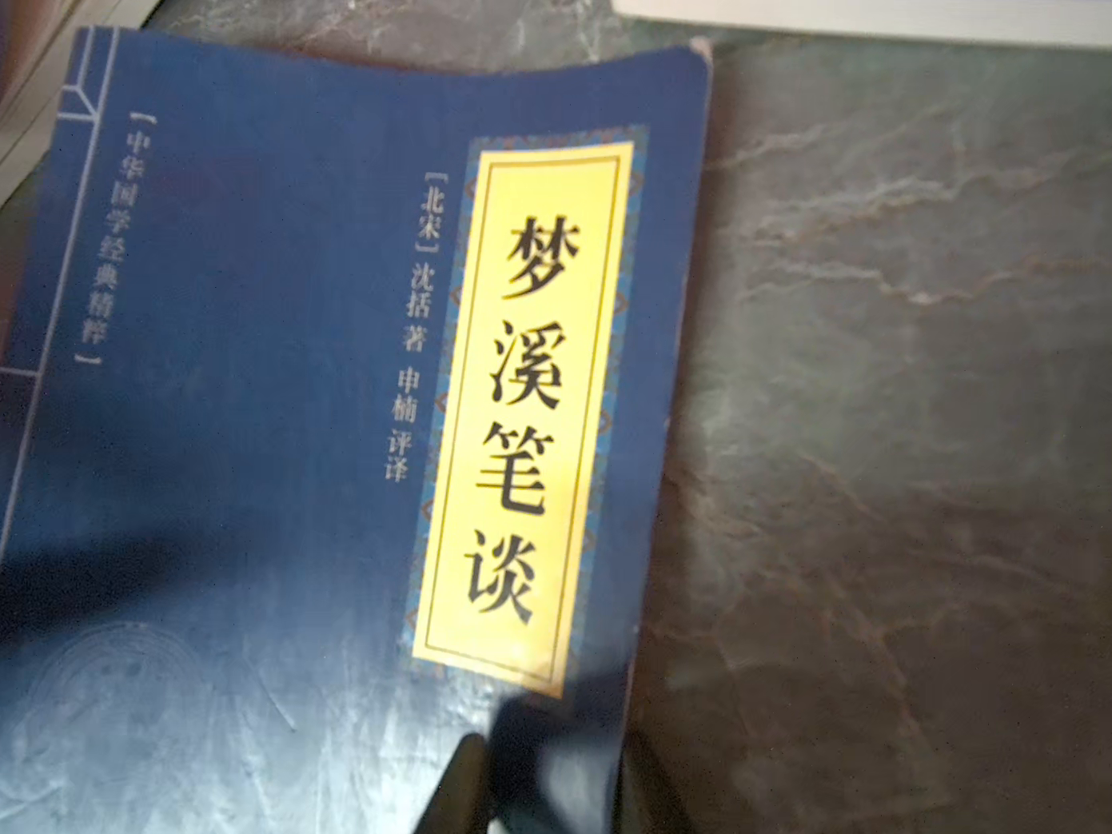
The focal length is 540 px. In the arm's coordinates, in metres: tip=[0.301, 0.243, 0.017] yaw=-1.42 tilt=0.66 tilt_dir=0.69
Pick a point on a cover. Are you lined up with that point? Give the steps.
Cover: at (308, 540)
Going straight down, the gripper lands at: (554, 774)
Offset right in the picture ≈ -0.053 m
Offset up in the picture ≈ 0.037 m
Picture right, in the arm's axes = (cos(yaw), sin(yaw)) = (cos(-1.42), sin(-1.42)) = (0.150, -0.989)
Picture up, in the arm's axes = (-sin(yaw), cos(yaw)) = (0.989, 0.150)
Move = offset right × picture right + offset up × picture up = -0.053 × (0.150, -0.989) + 0.037 × (0.989, 0.150) = (0.029, 0.058) m
Goal = tip + move = (0.301, 0.243) + (0.029, 0.058) = (0.330, 0.301) m
Distance to move = √(0.029² + 0.058²) = 0.065 m
Lined up (within 0.02 m)? 0.065 ≥ 0.02, so no
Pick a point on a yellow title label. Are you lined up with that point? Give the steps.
Yellow title label: at (548, 217)
Going straight down, the gripper lands at: (554, 774)
Offset right in the picture ≈ -0.001 m
Offset up in the picture ≈ 0.093 m
Picture right, in the arm's axes = (cos(yaw), sin(yaw)) = (cos(-1.42), sin(-1.42)) = (0.150, -0.989)
Picture up, in the arm's axes = (-sin(yaw), cos(yaw)) = (0.989, 0.150)
Move = offset right × picture right + offset up × picture up = -0.001 × (0.150, -0.989) + 0.093 × (0.989, 0.150) = (0.092, 0.015) m
Goal = tip + move = (0.301, 0.243) + (0.092, 0.015) = (0.393, 0.258) m
Distance to move = √(0.092² + 0.015²) = 0.093 m
Lined up (within 0.02 m)? 0.093 ≥ 0.02, so no
